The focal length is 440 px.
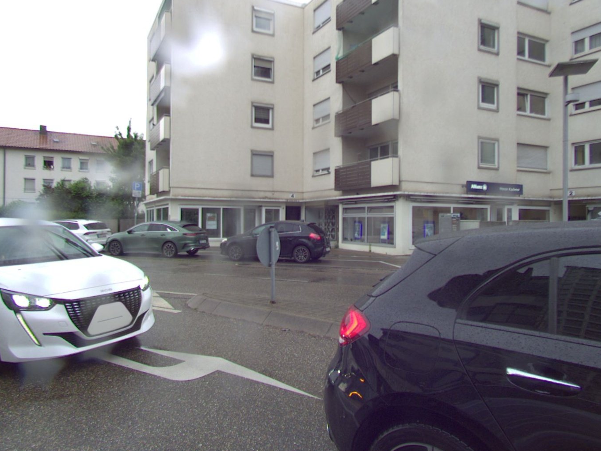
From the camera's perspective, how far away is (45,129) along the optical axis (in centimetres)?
5385

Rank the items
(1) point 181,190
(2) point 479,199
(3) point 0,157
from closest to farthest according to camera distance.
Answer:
(2) point 479,199 < (1) point 181,190 < (3) point 0,157

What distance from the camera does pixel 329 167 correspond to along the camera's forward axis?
24218 mm

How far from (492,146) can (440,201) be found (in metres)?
4.35

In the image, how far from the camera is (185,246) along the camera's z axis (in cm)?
1723

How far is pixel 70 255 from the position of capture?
184 inches

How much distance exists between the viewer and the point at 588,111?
21770 millimetres

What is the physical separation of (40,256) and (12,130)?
59004 millimetres

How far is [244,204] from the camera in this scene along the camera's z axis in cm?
2520

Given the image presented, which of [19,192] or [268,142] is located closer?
[268,142]

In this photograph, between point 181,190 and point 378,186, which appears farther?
point 181,190

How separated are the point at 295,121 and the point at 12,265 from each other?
23.5m

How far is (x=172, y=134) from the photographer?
2328cm

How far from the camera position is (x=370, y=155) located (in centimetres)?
2382

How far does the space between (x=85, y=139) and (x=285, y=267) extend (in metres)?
50.8

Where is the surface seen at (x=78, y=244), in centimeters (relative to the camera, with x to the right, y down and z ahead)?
(-282, 23, 554)

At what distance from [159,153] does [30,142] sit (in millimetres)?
33518

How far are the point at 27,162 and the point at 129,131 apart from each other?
20.9 metres

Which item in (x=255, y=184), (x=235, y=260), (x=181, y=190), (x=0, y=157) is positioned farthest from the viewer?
(x=0, y=157)

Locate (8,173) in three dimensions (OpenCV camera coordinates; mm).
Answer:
(-33072, -5631, 48817)

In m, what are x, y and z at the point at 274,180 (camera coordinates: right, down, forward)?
(-1.54, -2.60, 26.06)

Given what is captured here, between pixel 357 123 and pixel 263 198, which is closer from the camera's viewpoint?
pixel 357 123

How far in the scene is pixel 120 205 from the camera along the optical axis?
38.0m
